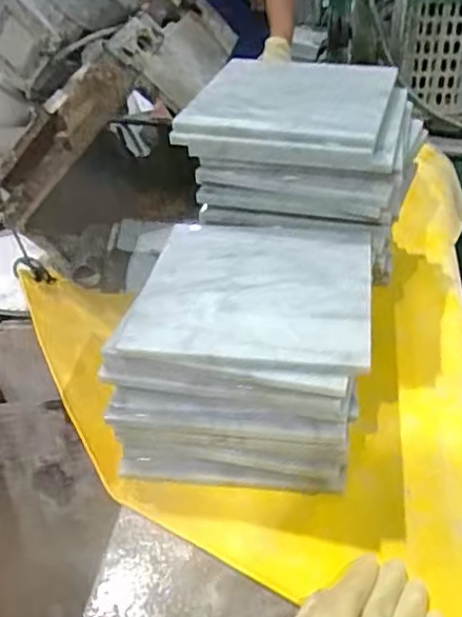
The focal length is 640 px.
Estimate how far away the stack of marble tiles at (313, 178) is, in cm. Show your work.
Edges: (169, 135), (425, 136)
Actual size: about 28.5 cm
Apparent size = sqrt((425 - 169)^2 + (136 - 135)^2) = 256 px
Depth = focal length * actual size / apparent size = 640 * 28.5 / 256 = 71.2 cm
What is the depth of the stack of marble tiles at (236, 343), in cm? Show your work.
Edges: (101, 358), (370, 358)
Actual size: about 25.7 cm
Apparent size = 370 - 101 = 269 px
Depth = focal length * actual size / apparent size = 640 * 25.7 / 269 = 61.1 cm
